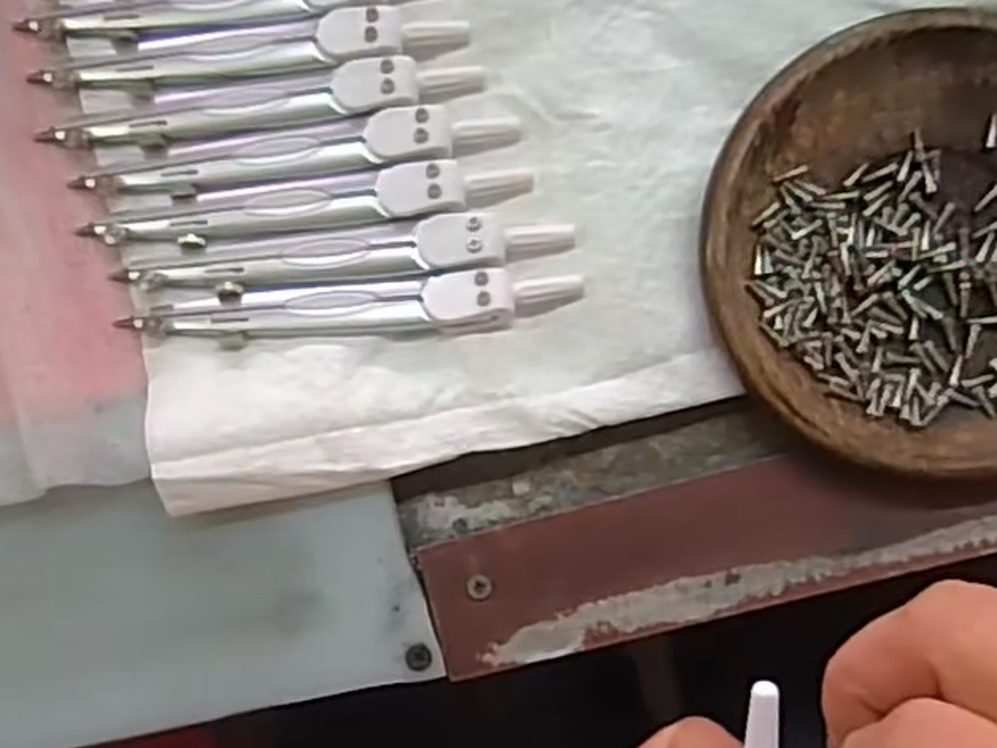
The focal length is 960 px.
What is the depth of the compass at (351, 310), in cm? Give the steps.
Endpoints: (117, 319), (582, 296)
Physical size ≈ 12.8 cm
Size in the image = sqrt((582 - 117)^2 + (319 - 296)^2) = 466 px
Depth = focal length * physical size / size in the image = 960 * 12.8 / 466 = 26.4 cm
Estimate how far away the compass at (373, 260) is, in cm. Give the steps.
Endpoints: (136, 286), (571, 225)
Physical size ≈ 12.2 cm
Size in the image = sqrt((571 - 136)^2 + (286 - 225)^2) = 439 px
Depth = focal length * physical size / size in the image = 960 * 12.2 / 439 = 26.7 cm
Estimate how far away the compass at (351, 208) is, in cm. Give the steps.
Endpoints: (83, 234), (531, 176)
Physical size ≈ 12.8 cm
Size in the image = sqrt((531 - 83)^2 + (234 - 176)^2) = 452 px
Depth = focal length * physical size / size in the image = 960 * 12.8 / 452 = 27.2 cm
